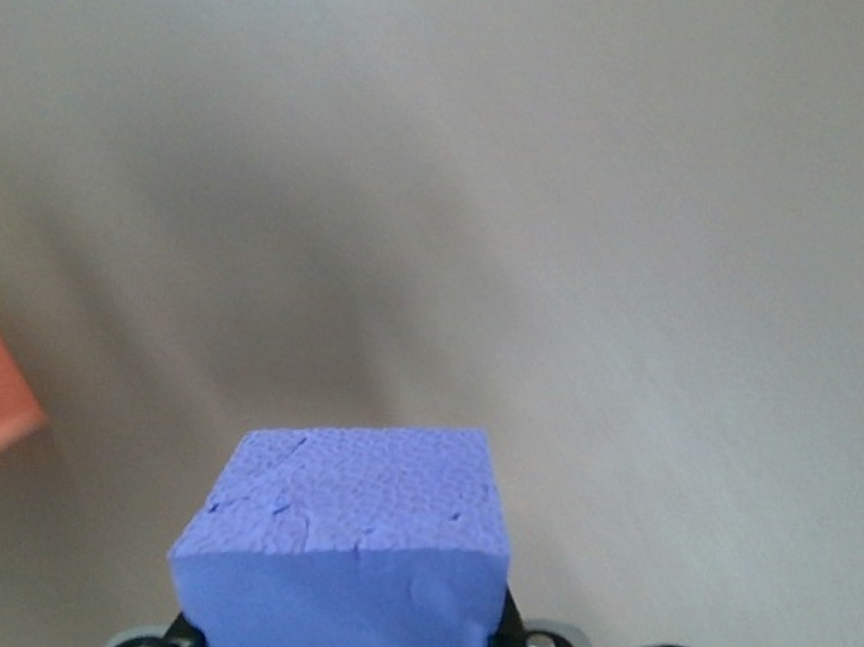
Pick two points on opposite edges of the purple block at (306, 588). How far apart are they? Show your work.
Real span ≈ 5.8 cm
Edge pixels: (176, 588), (504, 588)
Apparent span = 504 - 176 = 328 px
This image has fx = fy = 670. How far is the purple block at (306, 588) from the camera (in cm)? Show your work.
Distance from the camera = focal length · real span / apparent span = 670 · 5.8 / 328 = 11.8 cm
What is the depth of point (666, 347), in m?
0.28
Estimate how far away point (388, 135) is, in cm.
28.3
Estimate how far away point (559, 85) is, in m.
0.27
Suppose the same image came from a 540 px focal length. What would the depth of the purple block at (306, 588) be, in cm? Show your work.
Distance from the camera = focal length · real span / apparent span = 540 · 5.8 / 328 = 9.5 cm
